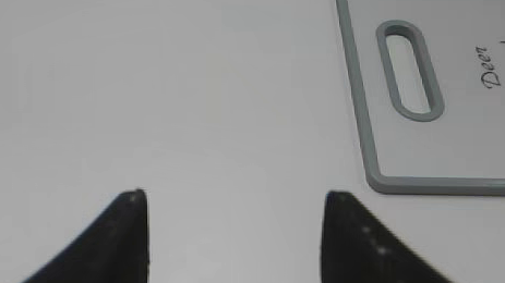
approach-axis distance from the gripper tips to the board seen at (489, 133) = 271 millimetres.
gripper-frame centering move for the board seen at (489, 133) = Right: 197 millimetres, then down: 102 millimetres.
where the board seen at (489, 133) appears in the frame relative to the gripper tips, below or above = Above.
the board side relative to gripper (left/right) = Right.
